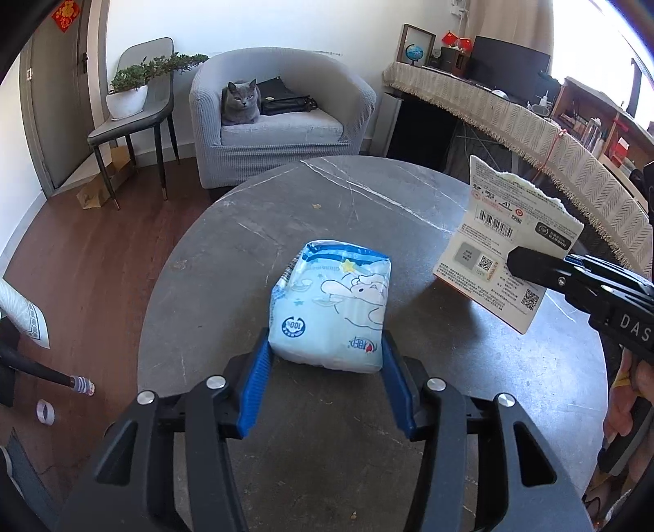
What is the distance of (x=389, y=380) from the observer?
3.67 inches

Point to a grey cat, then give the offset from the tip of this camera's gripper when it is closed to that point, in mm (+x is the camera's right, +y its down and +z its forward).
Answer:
[242, 102], offset (-281, -611, 557)

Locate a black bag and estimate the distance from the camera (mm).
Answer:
[286,98], 896 mm

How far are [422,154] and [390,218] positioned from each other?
1506 mm

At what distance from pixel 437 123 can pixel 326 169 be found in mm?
1454

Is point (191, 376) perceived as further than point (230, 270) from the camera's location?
No

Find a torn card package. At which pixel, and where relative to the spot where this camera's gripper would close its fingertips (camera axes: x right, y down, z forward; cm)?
(507,250), offset (11.2, -4.8, -0.7)

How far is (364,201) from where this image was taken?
24.1 cm

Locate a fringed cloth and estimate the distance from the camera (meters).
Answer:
(511, 119), 0.599 meters

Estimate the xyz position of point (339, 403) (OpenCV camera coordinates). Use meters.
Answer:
(0.008, 0.069, 0.119)

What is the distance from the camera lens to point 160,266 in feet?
2.527

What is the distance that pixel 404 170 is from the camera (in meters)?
0.309

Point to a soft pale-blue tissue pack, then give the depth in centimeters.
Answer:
(333, 315), 11.4 centimeters

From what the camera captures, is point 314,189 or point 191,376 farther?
point 314,189

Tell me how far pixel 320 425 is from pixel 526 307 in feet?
0.450

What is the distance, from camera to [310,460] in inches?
3.80

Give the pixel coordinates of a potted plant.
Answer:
(131, 92)

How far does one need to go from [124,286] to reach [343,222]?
87.8cm

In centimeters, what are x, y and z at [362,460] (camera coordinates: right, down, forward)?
(1.9, 9.5, 9.9)

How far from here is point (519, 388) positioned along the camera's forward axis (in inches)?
5.07

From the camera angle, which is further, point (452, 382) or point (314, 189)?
point (314, 189)

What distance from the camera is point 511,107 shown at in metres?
0.579

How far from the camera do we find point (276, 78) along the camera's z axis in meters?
1.005
